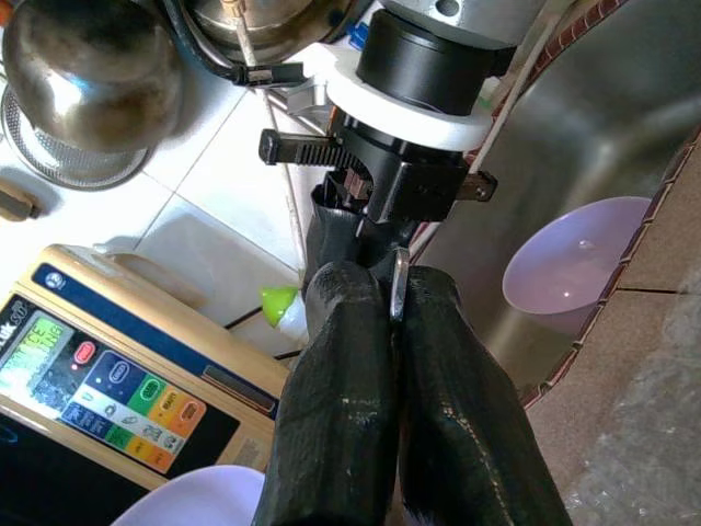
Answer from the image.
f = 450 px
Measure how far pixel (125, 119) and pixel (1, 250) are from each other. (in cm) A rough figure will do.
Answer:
23 cm
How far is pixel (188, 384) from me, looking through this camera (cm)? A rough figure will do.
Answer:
39 cm
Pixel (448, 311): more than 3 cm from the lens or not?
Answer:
yes
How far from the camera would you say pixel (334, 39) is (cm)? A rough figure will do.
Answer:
58 cm
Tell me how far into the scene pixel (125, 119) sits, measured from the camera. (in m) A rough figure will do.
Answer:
0.47 m
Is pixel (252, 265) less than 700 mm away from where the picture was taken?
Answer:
yes
